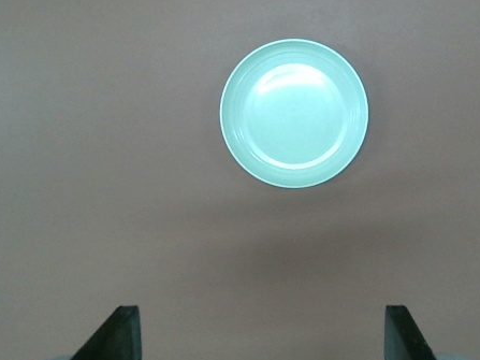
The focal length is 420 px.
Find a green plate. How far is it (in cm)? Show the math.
Position in the image: (294, 103)
Edge pixels: (294, 39), (294, 187)
Apparent size = 187 − 39 = 148 px
Actual size ≈ 19.7 cm
Distance from the camera = focal length × actual size / apparent size = 420 × 19.7 / 148 = 55.9 cm
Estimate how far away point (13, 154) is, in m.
0.597
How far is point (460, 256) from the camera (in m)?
0.598
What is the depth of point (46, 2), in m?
0.567
